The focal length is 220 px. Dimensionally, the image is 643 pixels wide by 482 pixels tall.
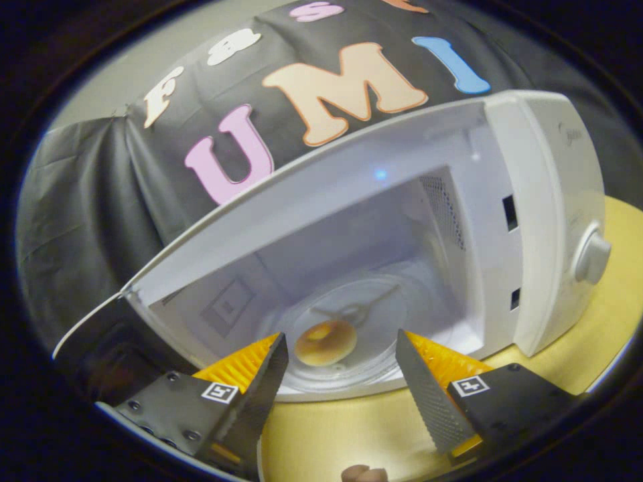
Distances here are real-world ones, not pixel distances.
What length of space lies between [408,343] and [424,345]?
0.01 meters

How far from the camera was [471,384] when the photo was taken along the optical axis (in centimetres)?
5.3

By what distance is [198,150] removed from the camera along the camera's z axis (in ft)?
2.04

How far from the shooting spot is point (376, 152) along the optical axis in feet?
0.36

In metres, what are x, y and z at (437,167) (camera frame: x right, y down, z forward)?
(0.067, -0.050, 0.106)

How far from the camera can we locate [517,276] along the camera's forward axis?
11.3 centimetres

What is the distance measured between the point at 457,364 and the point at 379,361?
0.442 feet

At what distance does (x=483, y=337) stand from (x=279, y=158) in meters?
0.66

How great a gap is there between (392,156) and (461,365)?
13.8 centimetres

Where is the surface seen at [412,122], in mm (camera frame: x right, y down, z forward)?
(51, -78, 97)

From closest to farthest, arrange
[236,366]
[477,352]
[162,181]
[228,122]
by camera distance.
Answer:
[236,366]
[477,352]
[228,122]
[162,181]

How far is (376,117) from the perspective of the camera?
1.653ft

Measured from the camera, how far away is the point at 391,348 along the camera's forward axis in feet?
0.66

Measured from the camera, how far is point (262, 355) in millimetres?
105

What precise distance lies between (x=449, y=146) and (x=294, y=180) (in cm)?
9.6

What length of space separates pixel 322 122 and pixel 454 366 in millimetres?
653

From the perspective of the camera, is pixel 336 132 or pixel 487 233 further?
pixel 336 132

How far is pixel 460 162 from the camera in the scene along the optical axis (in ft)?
0.33

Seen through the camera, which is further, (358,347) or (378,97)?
(378,97)

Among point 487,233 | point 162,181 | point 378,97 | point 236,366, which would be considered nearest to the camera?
point 236,366

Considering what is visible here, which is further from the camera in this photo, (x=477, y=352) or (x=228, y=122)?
(x=228, y=122)

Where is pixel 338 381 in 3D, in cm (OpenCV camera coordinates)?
(1.5, 17.6, 18.8)

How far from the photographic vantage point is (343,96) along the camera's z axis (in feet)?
1.60
